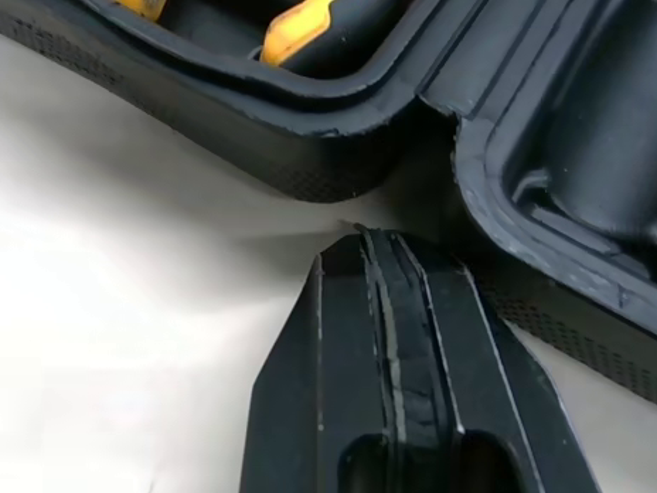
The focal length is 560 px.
(1) Can you tell how far pixel (349, 122) is from the camera? [inches] Reply in plain English.
Solution: Close to 3 inches.
(2) Which is at less depth: pixel (349, 289) or pixel (213, 376)? Reply in plain English.
Solution: Pixel (349, 289) sits closer.
(3) Give an estimate of the distance between pixel (14, 10) and pixel (476, 210). [inches] Reply in plain English.
Solution: Approximately 3 inches.
